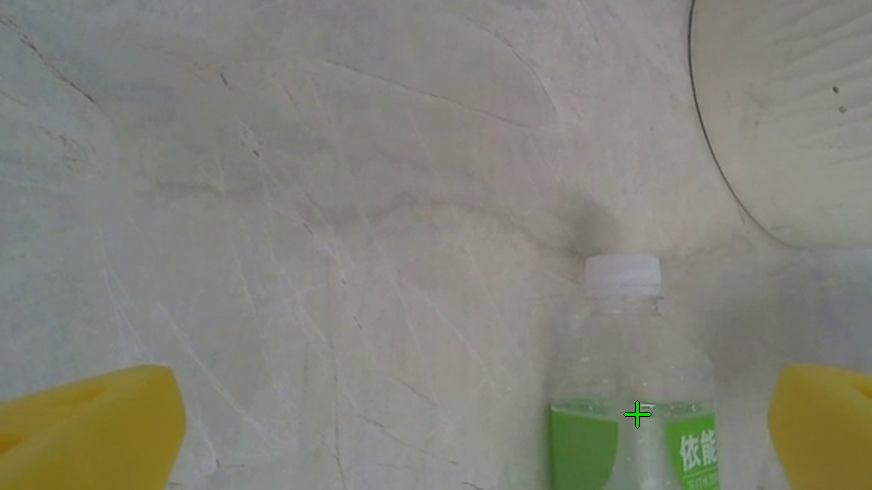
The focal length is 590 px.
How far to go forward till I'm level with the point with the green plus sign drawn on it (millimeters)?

89

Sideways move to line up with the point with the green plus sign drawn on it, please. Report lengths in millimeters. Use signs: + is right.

62

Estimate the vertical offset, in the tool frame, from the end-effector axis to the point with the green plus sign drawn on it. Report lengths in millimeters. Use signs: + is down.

105

